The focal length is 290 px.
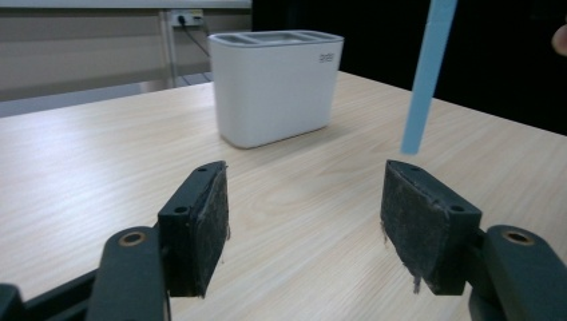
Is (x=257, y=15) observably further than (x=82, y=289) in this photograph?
Yes

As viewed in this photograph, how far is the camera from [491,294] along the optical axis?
0.06 meters

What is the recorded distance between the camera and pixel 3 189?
24.6 centimetres

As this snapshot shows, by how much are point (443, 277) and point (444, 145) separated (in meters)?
0.35

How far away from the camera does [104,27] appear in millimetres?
1308

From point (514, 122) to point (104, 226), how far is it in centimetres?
56.6

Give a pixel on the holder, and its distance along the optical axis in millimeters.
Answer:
(278, 86), 307 millimeters

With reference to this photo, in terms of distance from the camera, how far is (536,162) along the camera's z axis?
349 millimetres

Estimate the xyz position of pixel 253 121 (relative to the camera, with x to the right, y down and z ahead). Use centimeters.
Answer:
(-3.2, -4.2, 31.1)

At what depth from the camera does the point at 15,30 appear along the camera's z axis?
112.8 cm

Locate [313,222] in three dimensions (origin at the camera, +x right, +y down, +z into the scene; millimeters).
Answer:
(24, 50, 236)

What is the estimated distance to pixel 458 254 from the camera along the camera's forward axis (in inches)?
2.76

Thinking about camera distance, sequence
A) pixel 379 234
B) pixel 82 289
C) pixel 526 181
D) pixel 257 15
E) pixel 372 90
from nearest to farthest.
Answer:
pixel 82 289, pixel 379 234, pixel 526 181, pixel 372 90, pixel 257 15

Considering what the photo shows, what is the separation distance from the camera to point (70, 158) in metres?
0.29

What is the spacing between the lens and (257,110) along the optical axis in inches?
12.06

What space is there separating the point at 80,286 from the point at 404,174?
0.09 meters

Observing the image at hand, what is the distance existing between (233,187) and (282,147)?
0.307 ft

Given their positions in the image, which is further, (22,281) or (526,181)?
(526,181)
